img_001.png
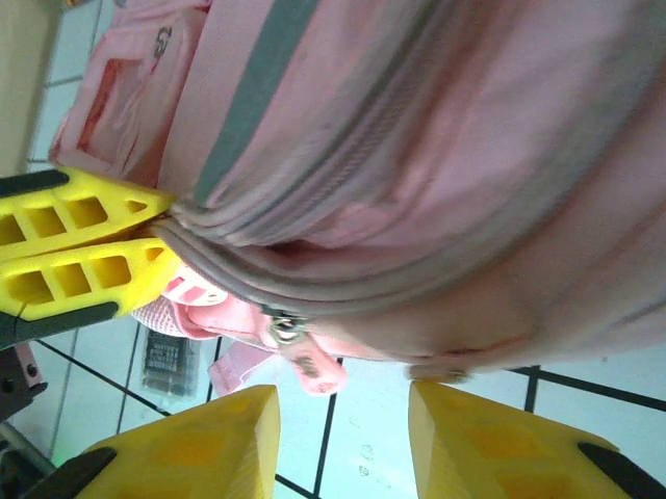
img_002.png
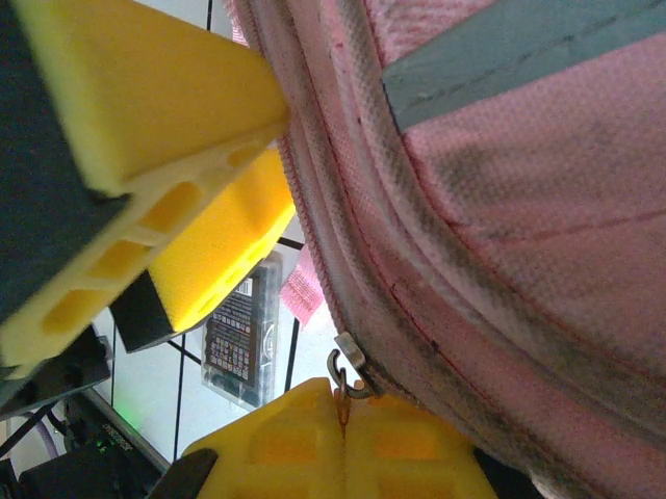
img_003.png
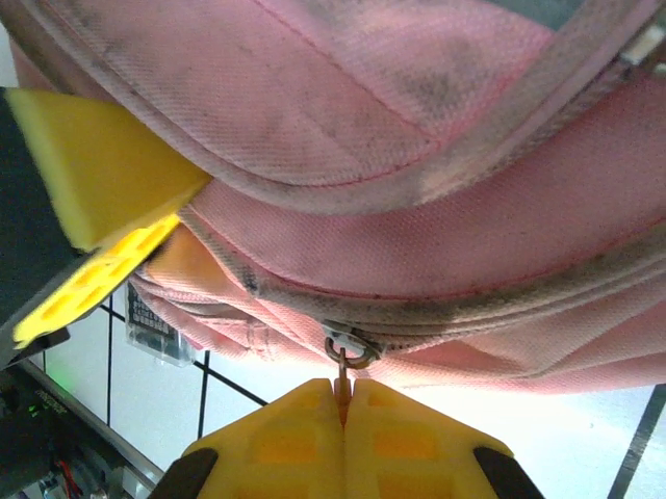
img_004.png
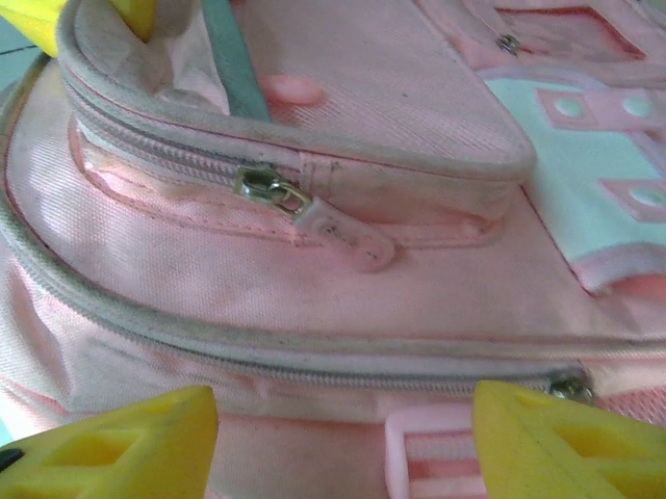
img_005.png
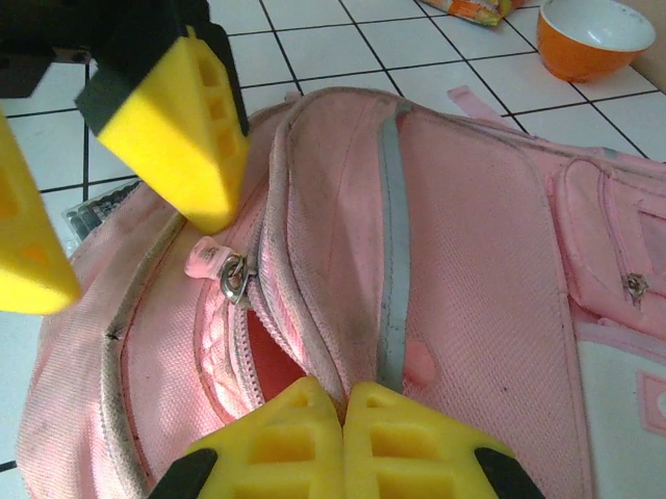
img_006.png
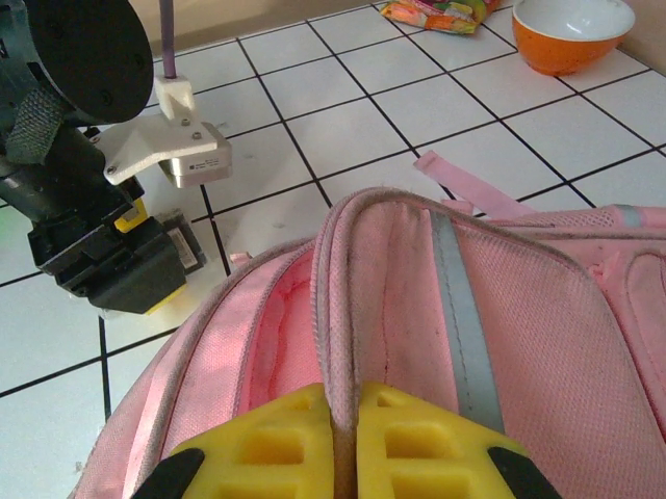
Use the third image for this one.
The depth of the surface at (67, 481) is 35 cm.
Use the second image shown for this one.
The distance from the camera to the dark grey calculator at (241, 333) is 24 cm.
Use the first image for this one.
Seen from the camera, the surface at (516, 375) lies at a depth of 19 cm.
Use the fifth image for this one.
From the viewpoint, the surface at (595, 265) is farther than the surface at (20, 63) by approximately 7 cm.
